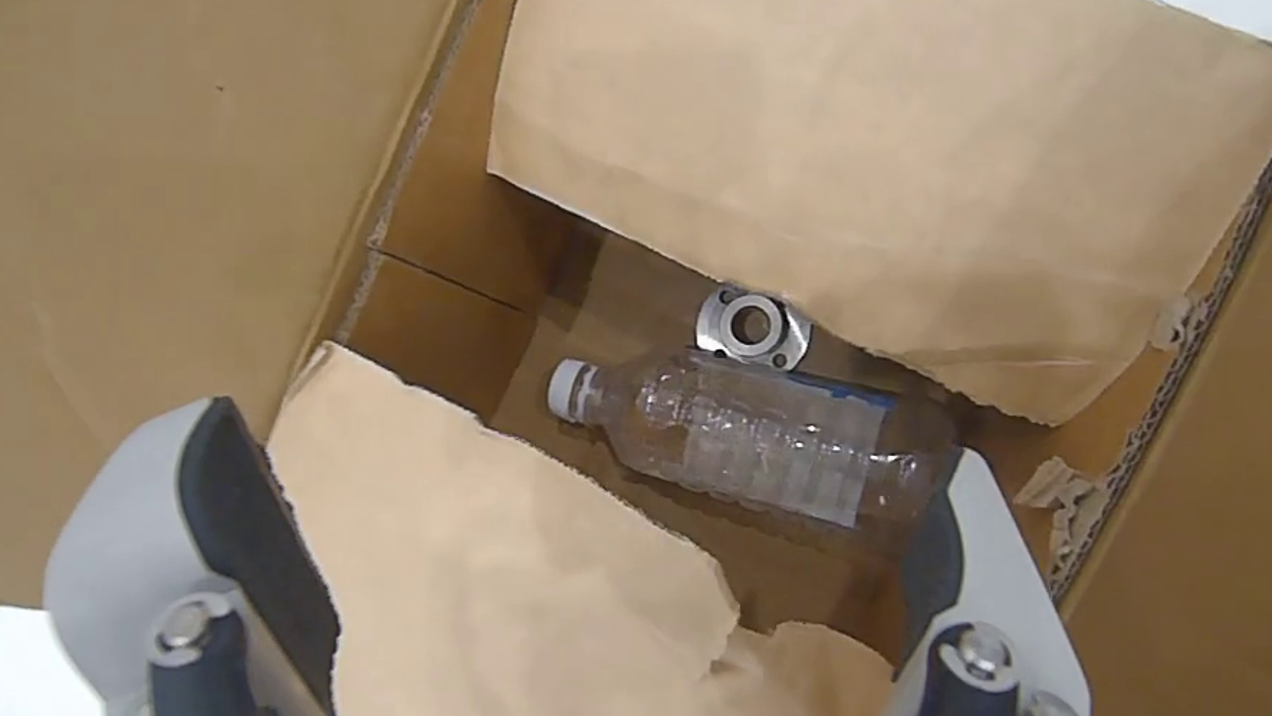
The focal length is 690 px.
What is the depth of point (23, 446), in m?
0.184
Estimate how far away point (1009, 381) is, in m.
0.212
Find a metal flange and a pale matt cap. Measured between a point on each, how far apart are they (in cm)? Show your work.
Metal flange: at (750, 328), depth ≈ 34.6 cm
Pale matt cap: at (568, 388), depth ≈ 33.2 cm
Difference in the image plane ≈ 9.6 cm
Depth difference = 34.6 − 33.2 = 1.4 cm
Distance = √(difference in the image plane² + depth difference²) = √(9.6² + 1.4²) = 9.7 cm
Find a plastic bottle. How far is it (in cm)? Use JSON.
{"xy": [758, 457], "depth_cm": 31.5}
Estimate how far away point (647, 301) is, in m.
0.363
